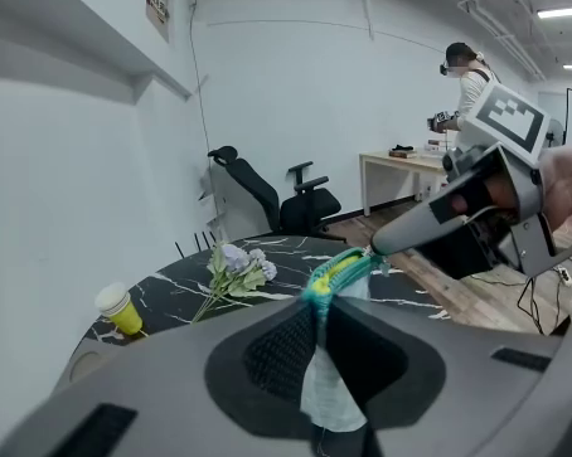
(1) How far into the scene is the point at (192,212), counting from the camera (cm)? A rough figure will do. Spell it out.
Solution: one hundred twenty-five centimetres
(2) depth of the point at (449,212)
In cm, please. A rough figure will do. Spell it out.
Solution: eleven centimetres
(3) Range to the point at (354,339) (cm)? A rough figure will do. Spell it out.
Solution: eight centimetres
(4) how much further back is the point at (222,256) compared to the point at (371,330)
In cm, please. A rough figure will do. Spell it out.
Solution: thirty-five centimetres
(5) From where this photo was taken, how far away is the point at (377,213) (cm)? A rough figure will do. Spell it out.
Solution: two hundred twelve centimetres
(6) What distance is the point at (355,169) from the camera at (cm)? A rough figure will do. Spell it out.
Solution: one hundred eighty-nine centimetres
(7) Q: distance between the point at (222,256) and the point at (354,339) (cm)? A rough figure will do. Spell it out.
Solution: thirty-eight centimetres
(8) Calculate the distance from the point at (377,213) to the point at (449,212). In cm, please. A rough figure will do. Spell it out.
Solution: two hundred twenty-five centimetres
